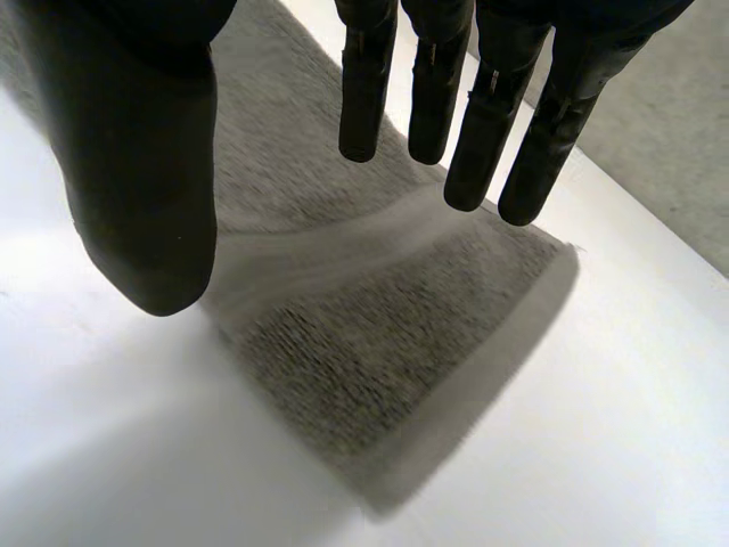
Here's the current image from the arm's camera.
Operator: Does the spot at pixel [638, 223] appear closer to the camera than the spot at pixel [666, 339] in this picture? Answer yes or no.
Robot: No
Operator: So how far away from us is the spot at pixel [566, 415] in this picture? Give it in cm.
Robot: About 22.2 cm
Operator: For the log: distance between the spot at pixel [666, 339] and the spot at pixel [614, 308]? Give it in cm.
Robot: About 4.8 cm
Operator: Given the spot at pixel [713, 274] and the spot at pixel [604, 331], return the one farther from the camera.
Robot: The spot at pixel [713, 274]
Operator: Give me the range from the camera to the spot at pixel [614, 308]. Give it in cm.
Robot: About 31.6 cm
